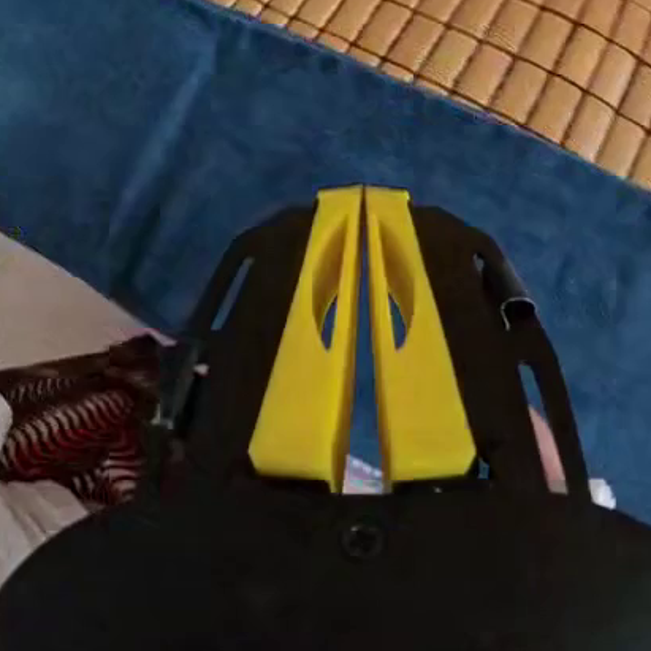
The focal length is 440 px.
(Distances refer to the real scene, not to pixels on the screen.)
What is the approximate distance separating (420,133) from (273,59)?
0.312ft

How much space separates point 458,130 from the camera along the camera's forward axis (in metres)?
0.195

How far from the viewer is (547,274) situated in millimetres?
194

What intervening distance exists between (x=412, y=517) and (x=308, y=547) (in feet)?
0.044

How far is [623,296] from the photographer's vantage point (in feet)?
0.626

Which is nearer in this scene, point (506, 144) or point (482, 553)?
point (482, 553)

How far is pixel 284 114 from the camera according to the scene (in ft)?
0.713

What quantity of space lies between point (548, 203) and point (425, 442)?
172 mm

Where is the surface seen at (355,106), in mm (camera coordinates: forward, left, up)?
(205, -14, 111)

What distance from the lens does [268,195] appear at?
222 millimetres

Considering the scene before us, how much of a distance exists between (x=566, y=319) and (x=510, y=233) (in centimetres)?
5.0

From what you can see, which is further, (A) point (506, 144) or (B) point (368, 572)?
(A) point (506, 144)

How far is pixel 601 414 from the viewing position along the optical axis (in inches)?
7.78

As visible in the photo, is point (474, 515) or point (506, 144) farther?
point (506, 144)

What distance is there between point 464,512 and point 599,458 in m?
0.200

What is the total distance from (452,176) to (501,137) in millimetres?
32

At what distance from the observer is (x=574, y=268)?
0.192 metres

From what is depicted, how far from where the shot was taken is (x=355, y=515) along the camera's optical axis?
0.056 metres

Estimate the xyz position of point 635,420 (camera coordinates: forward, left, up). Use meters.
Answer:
(0.195, -0.155, -0.059)

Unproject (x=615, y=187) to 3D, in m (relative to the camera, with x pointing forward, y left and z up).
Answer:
(0.180, -0.144, 0.060)

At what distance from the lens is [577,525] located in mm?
51
